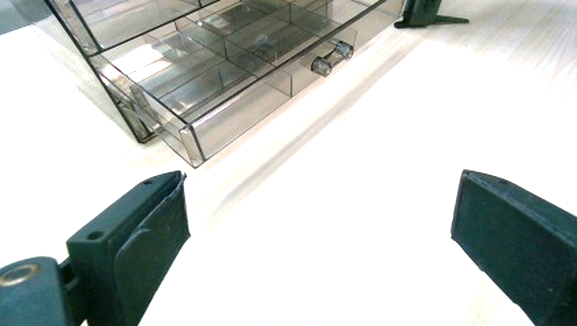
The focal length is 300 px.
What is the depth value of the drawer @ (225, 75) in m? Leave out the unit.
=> 0.247
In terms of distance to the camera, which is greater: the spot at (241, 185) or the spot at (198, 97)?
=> spot at (198, 97)
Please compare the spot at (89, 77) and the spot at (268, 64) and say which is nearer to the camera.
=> spot at (89, 77)
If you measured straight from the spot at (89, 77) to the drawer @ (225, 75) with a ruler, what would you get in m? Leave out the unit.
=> 0.097
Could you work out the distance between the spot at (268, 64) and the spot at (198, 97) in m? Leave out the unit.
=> 0.076
